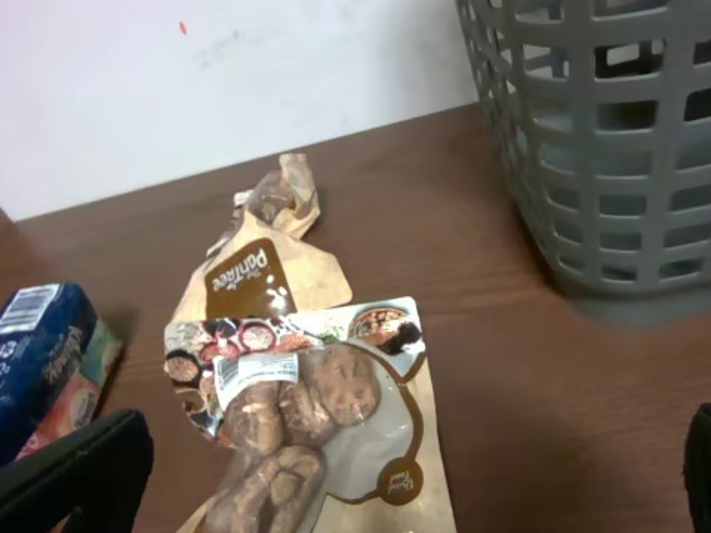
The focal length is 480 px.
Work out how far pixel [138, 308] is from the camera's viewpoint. 44.7 cm
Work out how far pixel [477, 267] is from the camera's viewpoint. 36.1 cm
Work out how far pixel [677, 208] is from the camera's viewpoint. 21.4 cm
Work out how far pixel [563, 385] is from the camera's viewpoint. 26.5 cm
